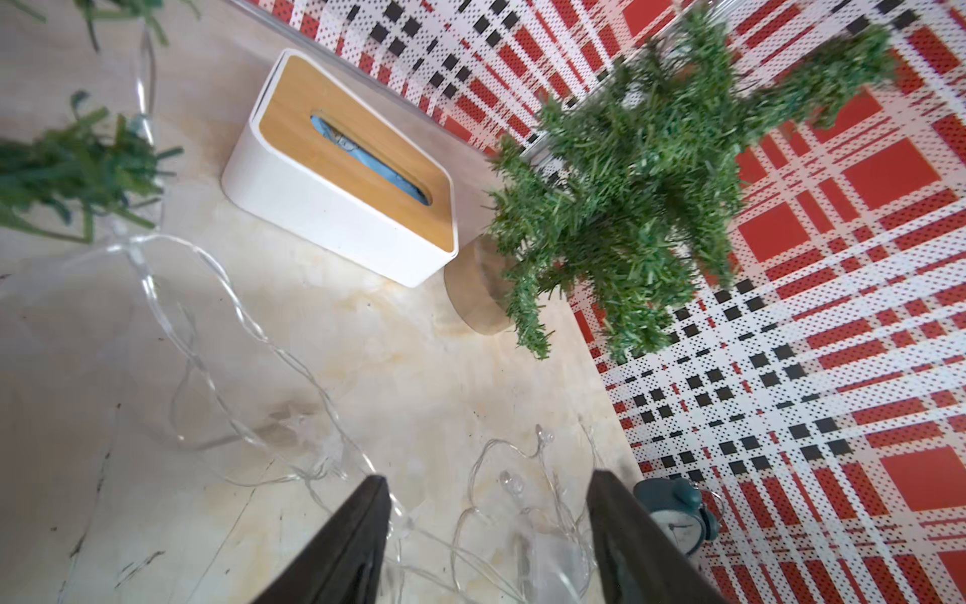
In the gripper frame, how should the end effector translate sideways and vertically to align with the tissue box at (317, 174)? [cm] Move the gripper 11.8 cm to the left and 5.3 cm up.
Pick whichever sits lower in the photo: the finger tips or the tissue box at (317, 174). The finger tips are lower in the photo.
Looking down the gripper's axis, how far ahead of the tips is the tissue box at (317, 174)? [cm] Roughly 18.4 cm.
